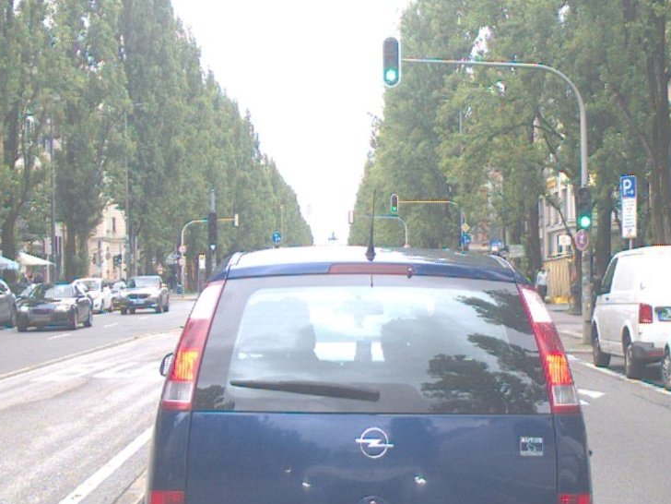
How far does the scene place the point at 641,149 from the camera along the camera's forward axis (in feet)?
149

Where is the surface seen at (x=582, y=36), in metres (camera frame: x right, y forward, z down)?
(7.62, 45.91, -6.34)

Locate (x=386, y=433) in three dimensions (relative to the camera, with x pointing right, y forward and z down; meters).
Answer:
(0.16, 4.62, 0.54)

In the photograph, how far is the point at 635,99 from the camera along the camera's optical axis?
44212mm

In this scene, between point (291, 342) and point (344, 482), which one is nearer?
point (344, 482)

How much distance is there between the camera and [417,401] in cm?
502

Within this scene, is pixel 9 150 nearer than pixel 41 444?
No

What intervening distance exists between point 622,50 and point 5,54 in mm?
33285

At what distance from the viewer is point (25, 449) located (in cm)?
1229

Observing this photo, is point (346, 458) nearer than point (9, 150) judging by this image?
Yes

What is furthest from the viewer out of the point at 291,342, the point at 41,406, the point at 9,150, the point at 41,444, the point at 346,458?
the point at 9,150

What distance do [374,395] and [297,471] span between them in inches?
13.9

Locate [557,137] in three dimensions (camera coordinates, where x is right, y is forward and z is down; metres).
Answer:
(9.12, 60.95, -4.48)

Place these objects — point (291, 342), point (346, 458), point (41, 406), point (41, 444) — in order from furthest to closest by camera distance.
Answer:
point (41, 406)
point (41, 444)
point (291, 342)
point (346, 458)

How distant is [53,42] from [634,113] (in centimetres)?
4179

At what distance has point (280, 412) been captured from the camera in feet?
16.5

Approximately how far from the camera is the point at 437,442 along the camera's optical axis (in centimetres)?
493

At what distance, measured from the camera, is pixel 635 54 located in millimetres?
44208

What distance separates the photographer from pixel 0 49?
2803 inches

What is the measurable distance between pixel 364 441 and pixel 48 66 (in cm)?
7276

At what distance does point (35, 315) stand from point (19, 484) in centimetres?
3656

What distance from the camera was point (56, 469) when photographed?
36.2ft

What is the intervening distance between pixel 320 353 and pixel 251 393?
3.17 feet
